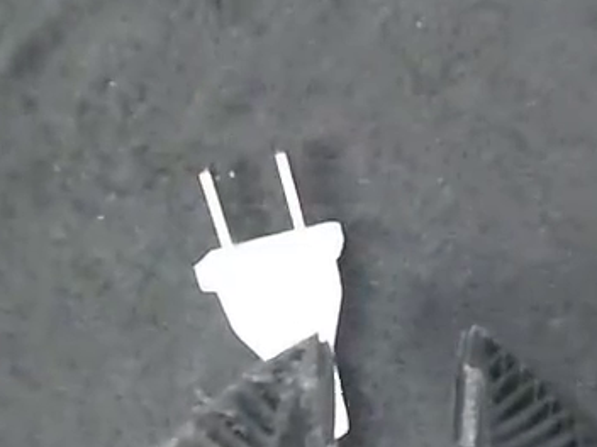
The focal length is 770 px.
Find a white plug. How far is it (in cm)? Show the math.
Location: (275, 283)
Edge pixels: (208, 253), (338, 257)
Apparent size = √((338 - 208)² + (257 - 253)²) = 130 px
Real size ≈ 2.3 cm
Depth = focal length · real size / apparent size = 770 · 2.3 / 130 = 13.6 cm
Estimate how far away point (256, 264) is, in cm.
13.5
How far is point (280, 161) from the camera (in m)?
0.132
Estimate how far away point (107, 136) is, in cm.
13.0
